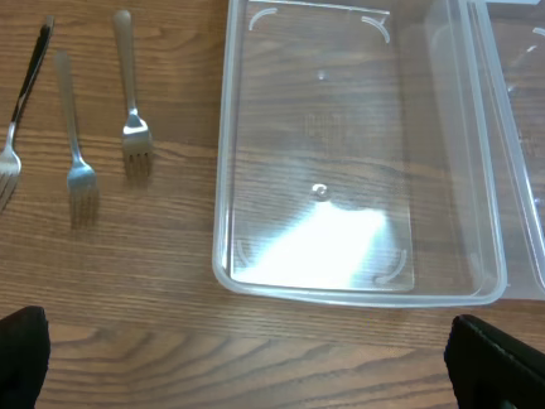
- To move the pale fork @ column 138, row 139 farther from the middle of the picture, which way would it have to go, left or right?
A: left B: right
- A
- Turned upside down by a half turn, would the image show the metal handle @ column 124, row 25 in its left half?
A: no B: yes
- A
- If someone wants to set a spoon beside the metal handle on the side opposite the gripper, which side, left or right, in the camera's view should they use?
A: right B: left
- B
